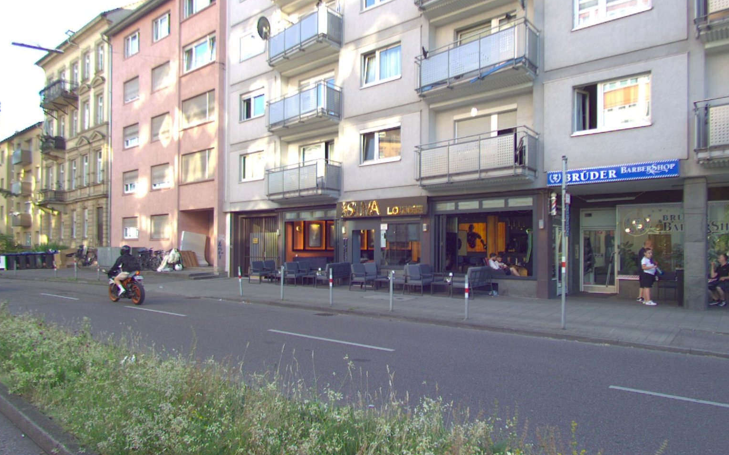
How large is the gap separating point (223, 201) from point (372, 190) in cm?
934

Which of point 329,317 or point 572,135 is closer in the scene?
point 329,317

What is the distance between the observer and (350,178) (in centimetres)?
1793

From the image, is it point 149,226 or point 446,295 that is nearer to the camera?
point 446,295

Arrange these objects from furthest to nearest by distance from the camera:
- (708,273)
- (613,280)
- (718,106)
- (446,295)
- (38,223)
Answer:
(38,223)
(613,280)
(446,295)
(708,273)
(718,106)

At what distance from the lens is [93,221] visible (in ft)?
108

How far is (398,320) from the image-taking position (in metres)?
10.8

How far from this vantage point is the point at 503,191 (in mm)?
14277

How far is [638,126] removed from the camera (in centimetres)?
1201

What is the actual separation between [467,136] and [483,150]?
0.73m

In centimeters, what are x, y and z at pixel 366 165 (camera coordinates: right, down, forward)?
(8, -220, 1740)

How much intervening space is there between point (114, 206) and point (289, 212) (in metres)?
17.2

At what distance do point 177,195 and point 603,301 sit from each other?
20940mm

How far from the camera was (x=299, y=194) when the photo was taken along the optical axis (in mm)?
18415

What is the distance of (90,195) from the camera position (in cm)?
3292

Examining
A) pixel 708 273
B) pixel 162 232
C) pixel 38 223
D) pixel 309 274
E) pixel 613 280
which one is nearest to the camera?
pixel 708 273

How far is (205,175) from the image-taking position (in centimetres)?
2392

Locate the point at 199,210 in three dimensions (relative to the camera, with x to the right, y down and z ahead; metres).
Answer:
(-8.52, -0.83, 24.34)

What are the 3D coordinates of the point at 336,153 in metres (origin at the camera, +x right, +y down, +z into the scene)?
(-1.12, -2.90, 19.12)

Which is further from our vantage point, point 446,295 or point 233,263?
point 233,263

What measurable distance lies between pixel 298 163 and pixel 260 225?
502 cm

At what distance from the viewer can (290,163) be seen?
20889 mm

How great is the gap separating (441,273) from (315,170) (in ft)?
19.5
